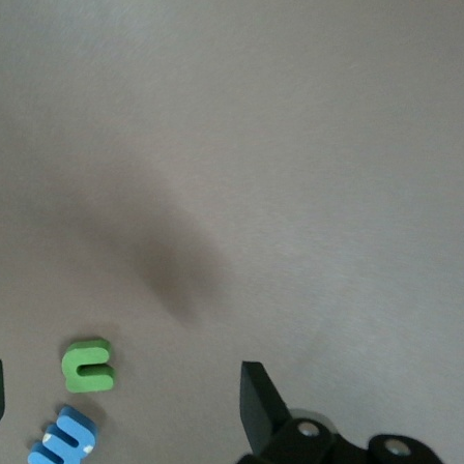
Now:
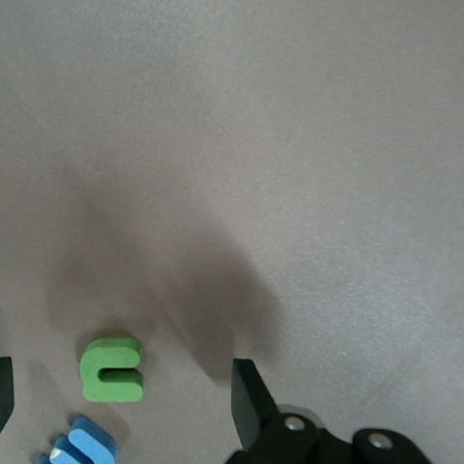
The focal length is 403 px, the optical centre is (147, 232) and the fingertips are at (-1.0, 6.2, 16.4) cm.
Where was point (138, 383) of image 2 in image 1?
[109, 375]
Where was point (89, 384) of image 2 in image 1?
[70, 379]
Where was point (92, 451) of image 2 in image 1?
[77, 433]
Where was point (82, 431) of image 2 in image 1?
[67, 417]
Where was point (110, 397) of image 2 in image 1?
[88, 388]
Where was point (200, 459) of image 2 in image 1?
[164, 433]
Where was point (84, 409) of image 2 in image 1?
[67, 399]
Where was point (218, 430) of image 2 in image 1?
[176, 408]
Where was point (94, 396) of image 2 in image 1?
[75, 388]
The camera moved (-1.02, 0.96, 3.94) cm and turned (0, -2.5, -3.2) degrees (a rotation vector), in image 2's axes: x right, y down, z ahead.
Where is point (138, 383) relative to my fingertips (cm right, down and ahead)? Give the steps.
Same point in image 1: (109, 375)
Lens distortion: small
Corrected for the turn = (109, 375) rotated by (0, 2.5, 3.2) degrees = (119, 373)
Disparity in x = 119 − 138 = -19 px
Pixels from centre = 119 − 147 = -28 px
Depth = (focal length × move right − pixels from centre × move ahead) / disparity = (403 × (-1.02) − (-28) × 3.94) / (-19) = (-411.06 − (-110.32)) / (-19) = -300.74 / (-19) = 15.8 cm
Right of the camera = (x − centre x) × depth / focal length = (138 − 147) × 15.8 / 403 = -0.4 cm
Down from the camera = (y − centre y) × depth / focal length = (383 − 232) × 15.8 / 403 = 5.9 cm
Offset = (right, down, depth) − fingertips = (-0.4, 5.9, 15.8) − (-1.0, 6.2, 16.4) = (0.6, -0.3, -0.6) cm
Would the fingertips close on that exact spot? yes
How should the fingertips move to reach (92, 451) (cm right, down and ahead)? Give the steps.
Same point in image 1: (77, 433)
Lens distortion: small
Corrected for the turn = (77, 433) rotated by (0, 2.5, 3.2) degrees = (84, 428)
Disparity in y = 428 − 451 = -23 px
Pixels from centre = 428 − 232 = 196 px
Depth = (focal length × move down − pixels from centre × move ahead) / disparity = (403 × 0.96 − 196 × 3.94) / (-23) = (386.88 − 772.24) / (-23) = -385.36 / (-23) = 16.8 cm
Right of the camera = (x − centre x) × depth / focal length = (92 − 147) × 16.8 / 403 = -2.3 cm
Down from the camera = (y − centre y) × depth / focal length = (451 − 232) × 16.8 / 403 = 9.1 cm
Offset = (right, down, depth) − fingertips = (-2.3, 9.1, 16.8) − (-1.0, 6.2, 16.4) = (-1.3, 2.9, 0.4) cm
Would the fingertips close on that exact spot? no
